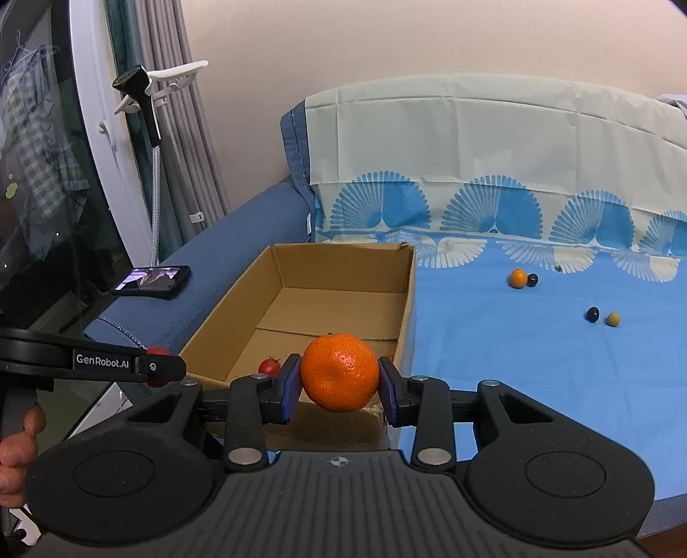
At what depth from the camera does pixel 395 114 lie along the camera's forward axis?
2.364ft

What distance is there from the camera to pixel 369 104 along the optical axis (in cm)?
73.2

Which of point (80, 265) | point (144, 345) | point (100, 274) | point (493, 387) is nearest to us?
point (493, 387)

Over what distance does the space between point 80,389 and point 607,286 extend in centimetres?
186.3

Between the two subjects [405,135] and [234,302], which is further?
[405,135]

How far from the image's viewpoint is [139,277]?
50.3 cm

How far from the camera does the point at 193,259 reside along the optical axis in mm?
566

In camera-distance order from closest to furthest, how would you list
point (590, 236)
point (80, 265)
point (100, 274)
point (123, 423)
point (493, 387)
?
point (123, 423)
point (493, 387)
point (590, 236)
point (80, 265)
point (100, 274)

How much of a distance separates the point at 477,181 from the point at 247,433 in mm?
801

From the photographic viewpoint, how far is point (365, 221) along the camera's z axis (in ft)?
2.807

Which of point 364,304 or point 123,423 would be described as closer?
point 123,423

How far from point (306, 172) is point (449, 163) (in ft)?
1.282

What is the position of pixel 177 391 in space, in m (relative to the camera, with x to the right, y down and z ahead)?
(-0.049, 0.031, 0.084)

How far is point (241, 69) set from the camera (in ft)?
2.982

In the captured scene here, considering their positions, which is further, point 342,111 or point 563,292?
point 342,111

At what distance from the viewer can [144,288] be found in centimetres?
46.7

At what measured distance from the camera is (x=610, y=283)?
0.535 m

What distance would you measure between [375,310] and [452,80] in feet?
1.976

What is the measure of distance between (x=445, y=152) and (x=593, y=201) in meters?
0.421

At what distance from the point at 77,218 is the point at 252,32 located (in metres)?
1.317

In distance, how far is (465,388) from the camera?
0.435 metres

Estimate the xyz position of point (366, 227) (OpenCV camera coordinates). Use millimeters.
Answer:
(70, -165, 864)

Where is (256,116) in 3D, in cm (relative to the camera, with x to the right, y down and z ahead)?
(-30.1, -61.4, 100.5)
